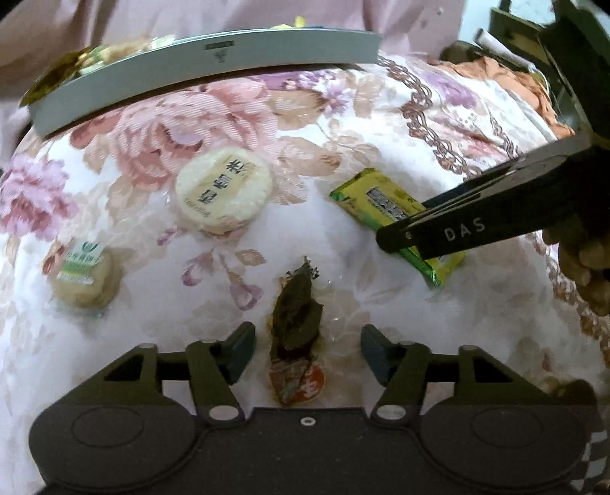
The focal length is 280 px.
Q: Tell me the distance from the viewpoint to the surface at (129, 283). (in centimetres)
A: 16.3 centimetres
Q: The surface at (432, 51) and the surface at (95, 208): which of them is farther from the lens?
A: the surface at (432, 51)
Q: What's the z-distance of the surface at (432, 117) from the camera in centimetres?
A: 31.2 centimetres
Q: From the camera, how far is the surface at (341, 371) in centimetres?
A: 15.0 centimetres
